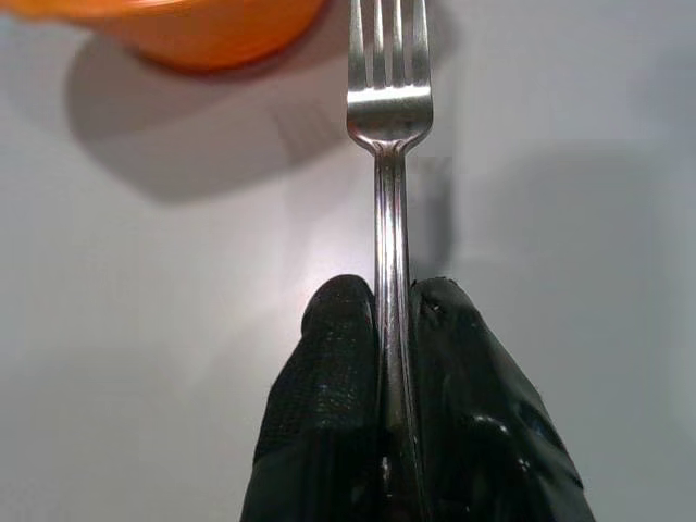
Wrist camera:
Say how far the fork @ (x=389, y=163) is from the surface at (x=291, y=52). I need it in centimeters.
13.2cm.
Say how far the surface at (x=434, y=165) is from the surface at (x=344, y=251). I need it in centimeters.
4.8cm.
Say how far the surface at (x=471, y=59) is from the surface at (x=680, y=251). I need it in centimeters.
11.2cm.
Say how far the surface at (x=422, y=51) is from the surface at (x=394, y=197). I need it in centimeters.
4.1cm.
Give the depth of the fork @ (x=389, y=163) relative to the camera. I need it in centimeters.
10.7cm.
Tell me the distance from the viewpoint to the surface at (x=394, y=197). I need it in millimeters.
101mm.
